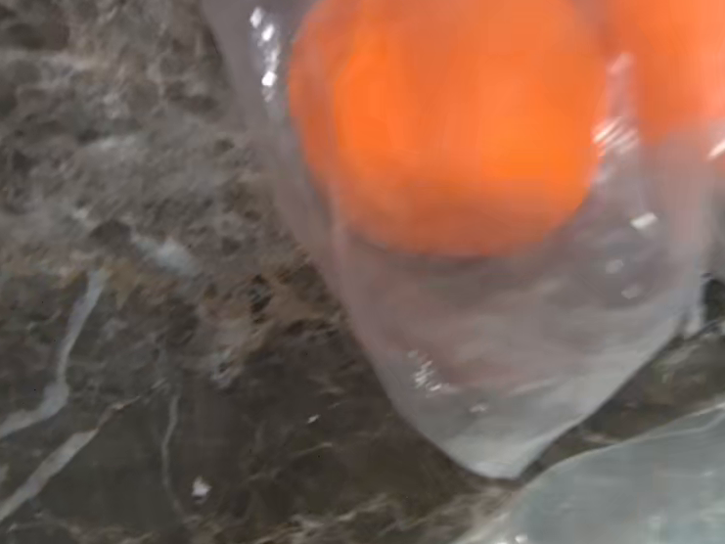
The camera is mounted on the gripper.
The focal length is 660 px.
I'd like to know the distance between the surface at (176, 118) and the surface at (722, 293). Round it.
17 cm.
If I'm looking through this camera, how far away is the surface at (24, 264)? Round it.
18 cm.
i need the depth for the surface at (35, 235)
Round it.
18 cm.
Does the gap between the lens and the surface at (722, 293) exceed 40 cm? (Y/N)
N.
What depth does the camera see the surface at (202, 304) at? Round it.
18 cm.
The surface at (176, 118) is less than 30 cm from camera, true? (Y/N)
Y.
